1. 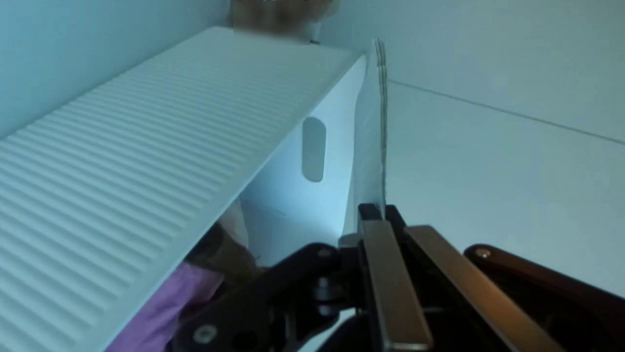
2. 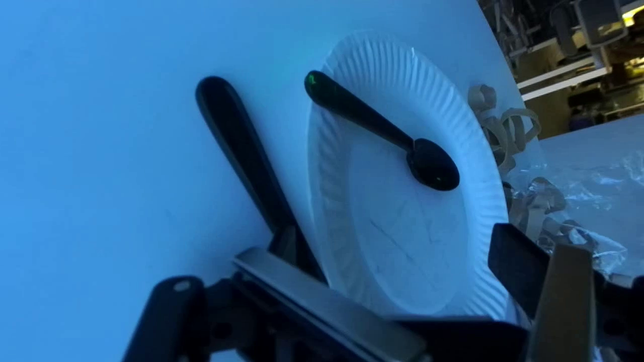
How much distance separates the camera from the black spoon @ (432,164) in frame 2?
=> Approximately 25 cm.
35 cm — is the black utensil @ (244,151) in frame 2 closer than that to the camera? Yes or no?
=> Yes
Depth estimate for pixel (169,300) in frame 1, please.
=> I'd estimate 24 cm.
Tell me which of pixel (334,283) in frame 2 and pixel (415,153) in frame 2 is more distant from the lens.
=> I'd go with pixel (415,153) in frame 2.
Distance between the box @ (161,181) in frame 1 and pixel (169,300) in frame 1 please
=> About 9 cm.
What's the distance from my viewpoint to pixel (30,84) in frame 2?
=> It's roughly 11 cm from the lens.
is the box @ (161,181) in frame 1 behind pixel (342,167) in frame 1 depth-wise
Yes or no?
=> No
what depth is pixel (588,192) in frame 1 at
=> 63 cm or so.
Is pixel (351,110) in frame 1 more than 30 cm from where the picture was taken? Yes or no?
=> Yes
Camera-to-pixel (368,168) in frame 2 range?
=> I'd estimate 21 cm.
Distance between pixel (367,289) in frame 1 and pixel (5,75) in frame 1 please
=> Looks like 24 cm.
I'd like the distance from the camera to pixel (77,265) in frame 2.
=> Somewhere near 11 cm.
